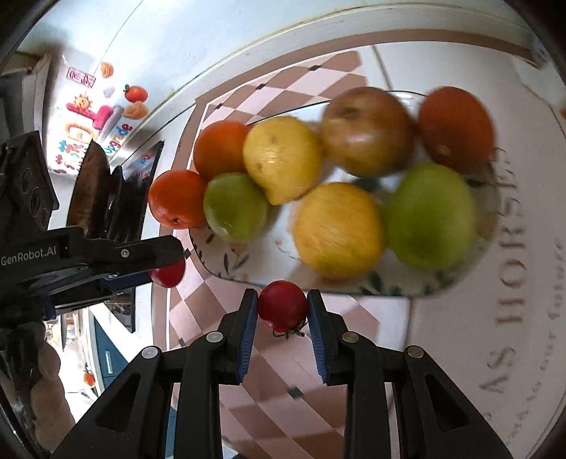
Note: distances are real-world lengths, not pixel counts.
<question>what is distance between pixel x=299, y=427 and pixel x=131, y=82</question>
<answer>Somewhere around 23.3 in.</answer>
<question>Depth of pixel x=131, y=82 from the viewer?</question>
<answer>About 10.5 in from the camera.</answer>
<question>Seen from the camera, which is farther off, pixel x=288, y=286 or pixel x=299, y=427?</question>
<answer>Pixel x=299, y=427 sits farther back.</answer>
<question>What depth does the camera see pixel x=441, y=117 at?</question>
<answer>Depth: 3.1 in.</answer>
<question>pixel x=238, y=332 or pixel x=344, y=166 nearer to camera</question>
<answer>Going with pixel x=238, y=332.</answer>
<question>What's the z-distance of pixel x=384, y=324 from the camera?</question>
<answer>Around 5.4 in.</answer>
